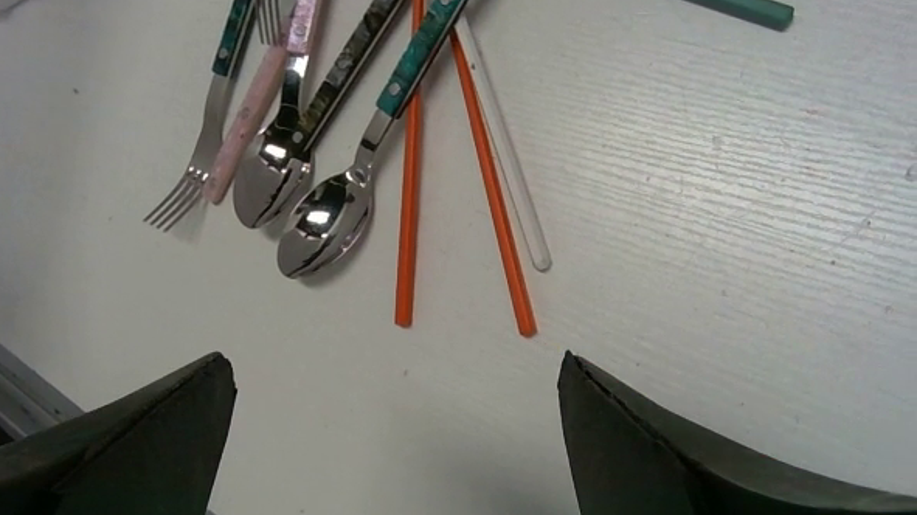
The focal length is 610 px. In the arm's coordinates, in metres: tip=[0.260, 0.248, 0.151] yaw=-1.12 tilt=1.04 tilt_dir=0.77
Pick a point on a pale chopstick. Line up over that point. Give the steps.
Pale chopstick: pixel (529, 224)
Spot straight below the gripper: (554, 361)
Offset right in the image ≈ -0.009 m
Offset up in the image ≈ 0.061 m
Image right, in the arm's axes = (cos(yaw), sin(yaw)) = (cos(-1.12), sin(-1.12)) = (0.436, -0.900)
Image up, in the arm's axes = (-sin(yaw), cos(yaw)) = (0.900, 0.436)
Move = offset right × image right + offset up × image up = -0.009 × (0.436, -0.900) + 0.061 × (0.900, 0.436) = (0.051, 0.035) m
Target = tip + move = (0.260, 0.248) + (0.051, 0.035) = (0.311, 0.283) m
Length of the move = √(0.051² + 0.035²) = 0.062 m
Already lined up (within 0.02 m)? 0.062 ≥ 0.02, so no
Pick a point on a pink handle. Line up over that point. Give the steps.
Pink handle: pixel (262, 87)
Spot straight below the gripper: (554, 361)
Offset right in the image ≈ -0.160 m
Offset up in the image ≈ 0.151 m
Image right, in the arm's axes = (cos(yaw), sin(yaw)) = (cos(-1.12), sin(-1.12)) = (0.436, -0.900)
Image up, in the arm's axes = (-sin(yaw), cos(yaw)) = (0.900, 0.436)
Move = offset right × image right + offset up × image up = -0.160 × (0.436, -0.900) + 0.151 × (0.900, 0.436) = (0.066, 0.210) m
Target = tip + move = (0.260, 0.248) + (0.066, 0.210) = (0.326, 0.458) m
Length of the move = √(0.066² + 0.210²) = 0.220 m
Already lined up (within 0.02 m)? 0.220 ≥ 0.02, so no
